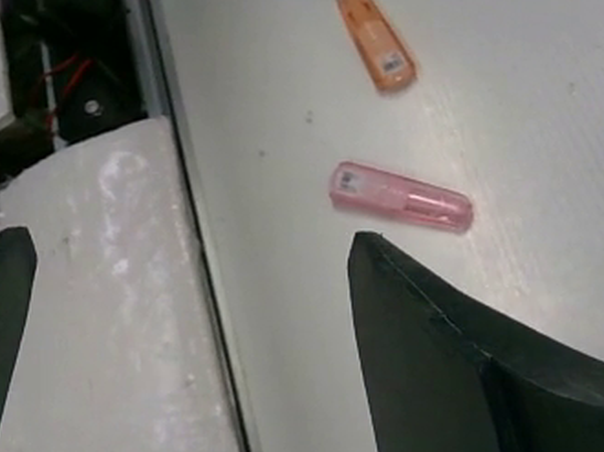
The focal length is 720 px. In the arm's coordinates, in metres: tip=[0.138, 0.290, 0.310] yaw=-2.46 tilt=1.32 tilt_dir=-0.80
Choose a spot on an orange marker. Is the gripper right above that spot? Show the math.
Orange marker: pixel (385, 53)
Going straight down, the gripper lands at: (379, 395)
Gap right in the image ≈ 0.024 m
Gap up in the image ≈ 0.209 m
Image right, in the arm's axes = (cos(yaw), sin(yaw)) = (cos(-2.46), sin(-2.46)) = (-0.777, -0.630)
Image up, in the arm's axes = (-sin(yaw), cos(yaw)) = (0.630, -0.777)
Move = gap right × image right + gap up × image up = 0.024 × (-0.777, -0.630) + 0.209 × (0.630, -0.777) = (0.113, -0.178) m
Target = tip + move = (0.138, 0.290) + (0.113, -0.178) = (0.251, 0.112) m
Length of the move = √(0.113² + (-0.178)²) = 0.211 m
Lined up (within 0.02 m)? 0.211 ≥ 0.02, so no
